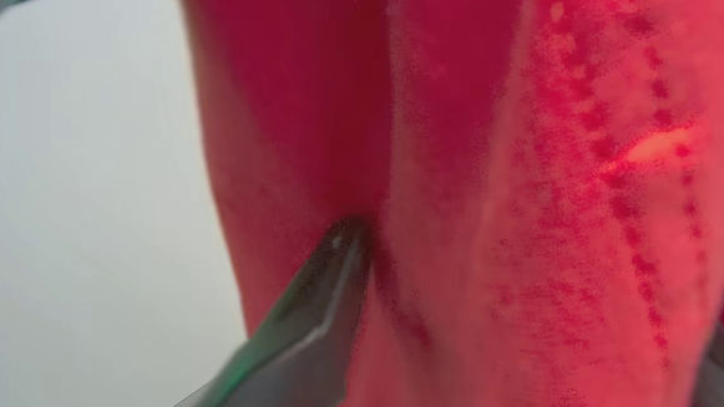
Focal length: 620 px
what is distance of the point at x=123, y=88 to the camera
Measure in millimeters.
519
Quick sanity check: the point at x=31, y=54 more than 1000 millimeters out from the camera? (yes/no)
no
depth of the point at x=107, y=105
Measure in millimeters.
516
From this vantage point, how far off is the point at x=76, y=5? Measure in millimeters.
477
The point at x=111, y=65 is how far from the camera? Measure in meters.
0.506
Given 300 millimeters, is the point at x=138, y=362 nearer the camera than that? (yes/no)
no
